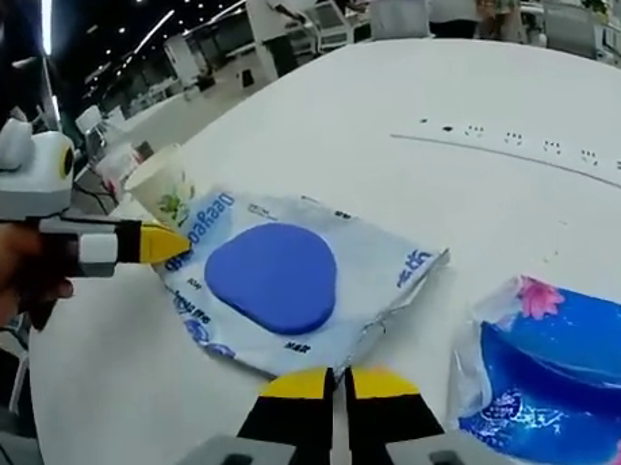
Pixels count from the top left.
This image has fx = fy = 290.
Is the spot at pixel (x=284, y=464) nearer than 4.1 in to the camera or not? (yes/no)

yes

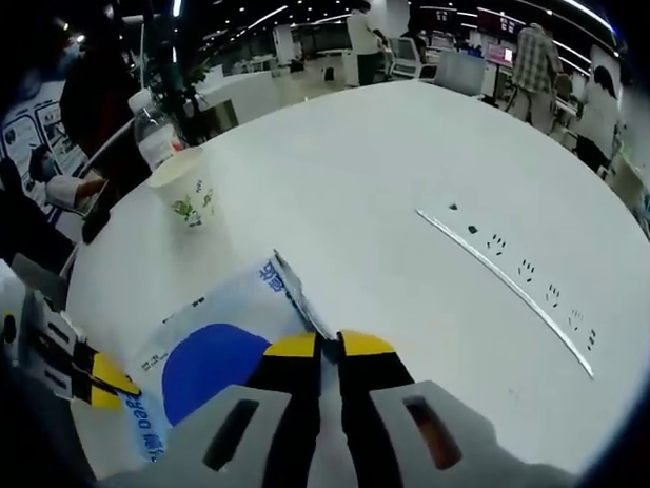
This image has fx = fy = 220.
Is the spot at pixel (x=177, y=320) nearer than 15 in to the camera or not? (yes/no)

yes

